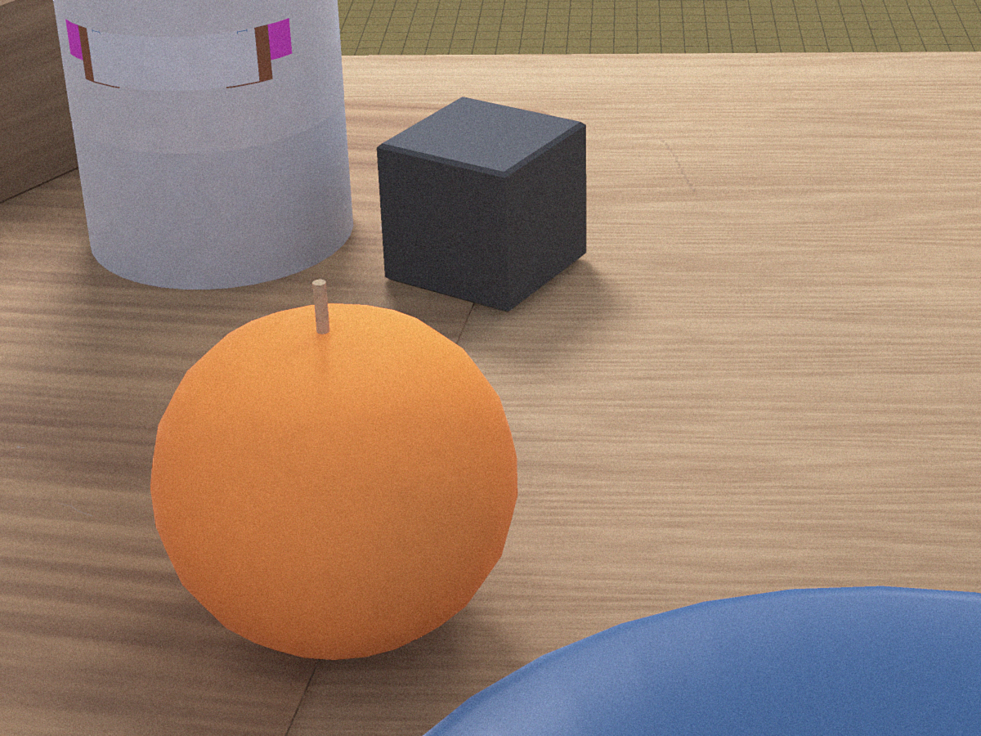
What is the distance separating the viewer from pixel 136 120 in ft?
1.602

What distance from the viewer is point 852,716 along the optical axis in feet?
1.096

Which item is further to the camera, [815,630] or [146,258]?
[146,258]

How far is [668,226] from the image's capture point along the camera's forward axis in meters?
0.539

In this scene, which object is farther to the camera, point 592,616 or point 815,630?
point 592,616

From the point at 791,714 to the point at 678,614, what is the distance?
2.8 centimetres

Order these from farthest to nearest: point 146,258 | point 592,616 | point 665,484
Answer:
point 146,258, point 665,484, point 592,616

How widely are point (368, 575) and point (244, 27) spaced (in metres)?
0.194

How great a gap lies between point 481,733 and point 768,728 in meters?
0.052

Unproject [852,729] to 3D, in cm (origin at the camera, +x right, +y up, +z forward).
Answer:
(6.4, -6.4, 33.3)

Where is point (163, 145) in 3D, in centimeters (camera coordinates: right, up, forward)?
(-8.6, 5.8, 49.0)

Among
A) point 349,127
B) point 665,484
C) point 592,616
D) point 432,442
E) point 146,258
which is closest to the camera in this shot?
point 432,442

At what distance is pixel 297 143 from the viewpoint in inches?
19.75

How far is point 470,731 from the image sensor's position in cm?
32.0

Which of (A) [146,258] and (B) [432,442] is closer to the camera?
(B) [432,442]

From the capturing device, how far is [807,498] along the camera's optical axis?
415 millimetres

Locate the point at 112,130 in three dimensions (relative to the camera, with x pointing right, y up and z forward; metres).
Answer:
(-0.100, 0.063, 0.494)

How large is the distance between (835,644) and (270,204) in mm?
223

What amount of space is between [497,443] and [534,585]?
51 mm

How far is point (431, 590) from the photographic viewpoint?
34.3 centimetres

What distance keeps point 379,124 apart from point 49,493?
0.737 feet

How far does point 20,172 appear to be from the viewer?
1.855 feet

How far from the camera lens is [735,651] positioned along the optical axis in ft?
1.120
